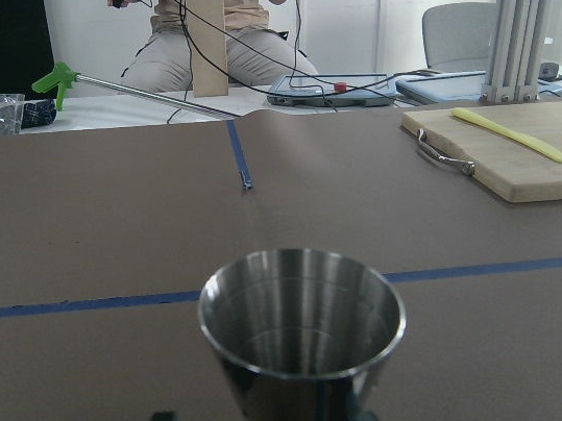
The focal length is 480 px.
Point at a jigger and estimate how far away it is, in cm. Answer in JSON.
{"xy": [301, 322], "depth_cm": 13.8}
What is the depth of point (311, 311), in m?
0.136
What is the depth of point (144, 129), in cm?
65.7
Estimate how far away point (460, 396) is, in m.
0.227
